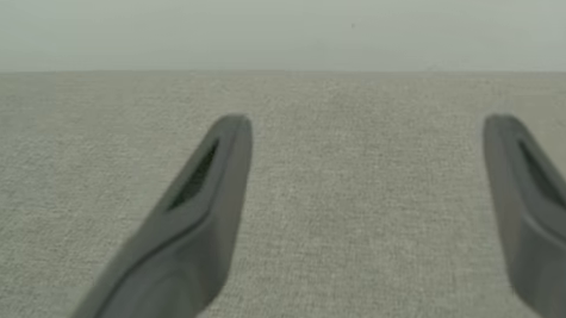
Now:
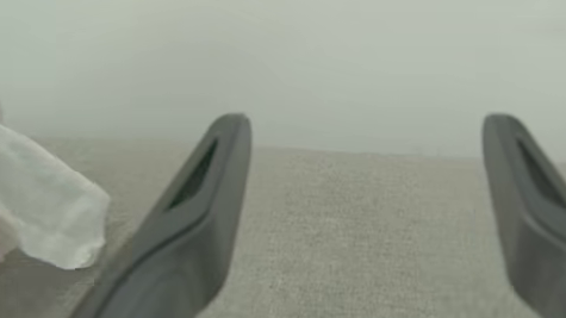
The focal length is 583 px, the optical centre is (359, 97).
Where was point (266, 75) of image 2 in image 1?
[269, 1]
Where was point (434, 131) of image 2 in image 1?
[443, 51]
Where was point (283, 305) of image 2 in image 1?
[294, 211]
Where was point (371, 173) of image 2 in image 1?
[379, 88]
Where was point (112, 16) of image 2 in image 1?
out of view
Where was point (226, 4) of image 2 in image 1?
out of view
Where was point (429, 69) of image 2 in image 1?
out of view
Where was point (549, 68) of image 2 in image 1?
out of view
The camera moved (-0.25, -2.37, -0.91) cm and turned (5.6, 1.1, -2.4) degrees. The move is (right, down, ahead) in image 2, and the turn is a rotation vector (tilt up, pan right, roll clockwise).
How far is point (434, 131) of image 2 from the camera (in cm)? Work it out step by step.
Match in image 1: (443, 51)
Lens distortion: small
Corrected for the turn = (443, 51) rotated by (-5.6, -1.1, 2.4) degrees = (432, 111)
Disparity in y = 111 - 131 = -20 px
Pixels from centre = 111 - 97 = 14 px
Depth = (focal length · move down - pixels from centre · move ahead) / disparity = (583 · (-2.37) - 14 · (-0.91)) / (-20) = (-1381.71 - (-12.74)) / (-20) = -1368.97 / (-20) = 68.4 cm
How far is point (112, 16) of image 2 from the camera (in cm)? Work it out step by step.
Match in image 1: out of view, so can't triangulate
Depth by eye ≈ 66.4 cm
